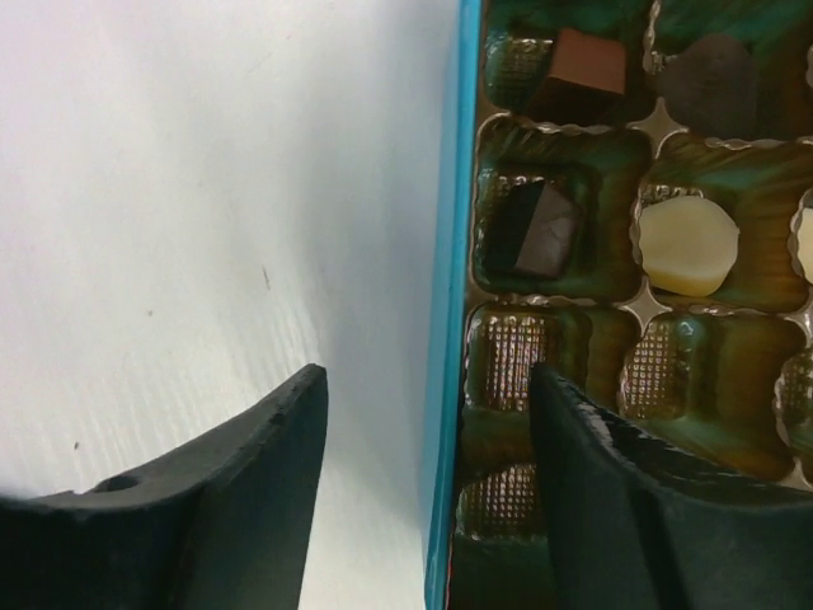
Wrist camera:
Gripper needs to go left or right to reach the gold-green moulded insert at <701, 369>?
Right.
